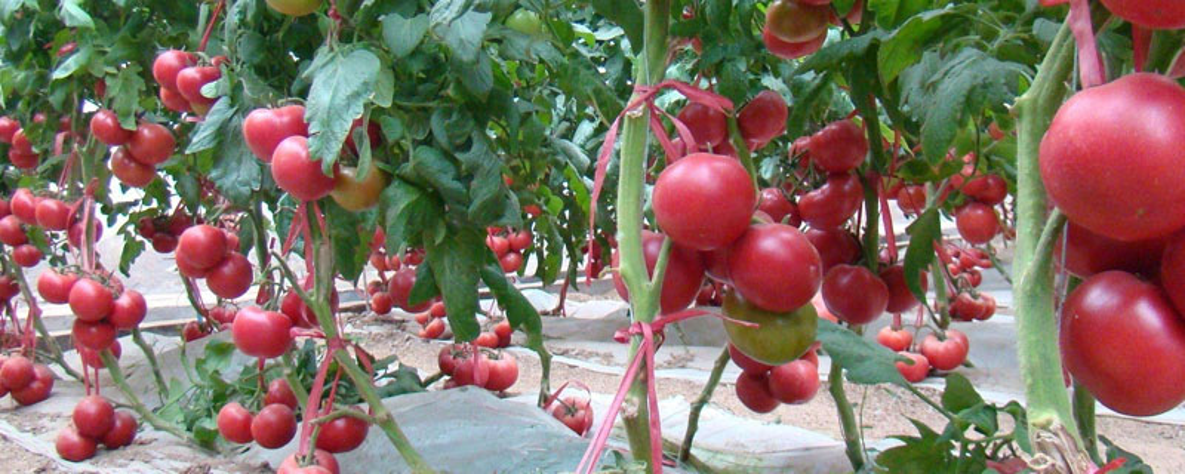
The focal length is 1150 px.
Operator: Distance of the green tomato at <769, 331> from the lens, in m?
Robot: Somewhere near 0.879 meters.
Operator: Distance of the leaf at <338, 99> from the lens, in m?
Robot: Somewhere near 1.096 meters.
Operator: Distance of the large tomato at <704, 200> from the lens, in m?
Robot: Somewhere near 0.790 meters.
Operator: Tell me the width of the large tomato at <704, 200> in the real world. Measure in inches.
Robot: Close to 2.8 inches.
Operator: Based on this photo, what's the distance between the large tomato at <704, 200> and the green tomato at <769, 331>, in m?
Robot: They're about 0.144 meters apart.
